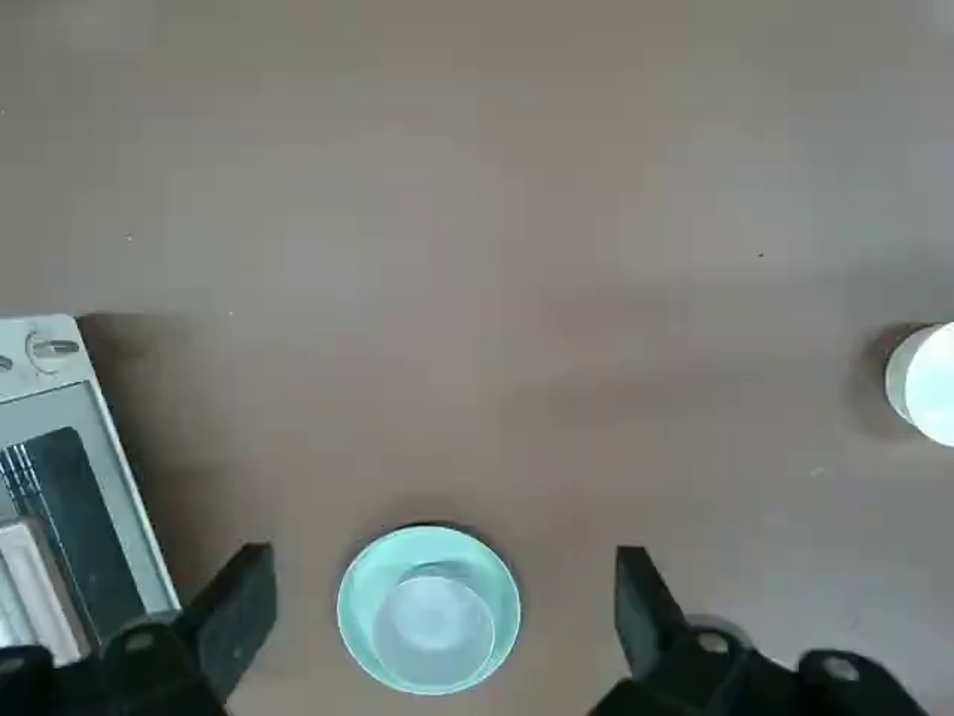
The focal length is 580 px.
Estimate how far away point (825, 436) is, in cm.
57.2
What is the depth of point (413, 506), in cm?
58.7
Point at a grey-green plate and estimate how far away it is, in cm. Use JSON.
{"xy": [391, 561], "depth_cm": 58.8}
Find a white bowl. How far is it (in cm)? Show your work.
Location: (927, 384)
Endpoints: (918, 330), (918, 430)
Size in pixels = 430 - 330 = 100 px
True size ≈ 9.3 cm
Distance from the camera = focal length * true size / size in pixels = 580 * 9.3 / 100 = 53.9 cm
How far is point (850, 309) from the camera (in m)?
0.554
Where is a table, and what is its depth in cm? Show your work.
Location: (477, 196)
Endpoints: (99, 358), (877, 358)
Size in pixels = 877 - 99 = 778 px
True size ≈ 76.7 cm
Distance from the camera = focal length * true size / size in pixels = 580 * 76.7 / 778 = 57.2 cm
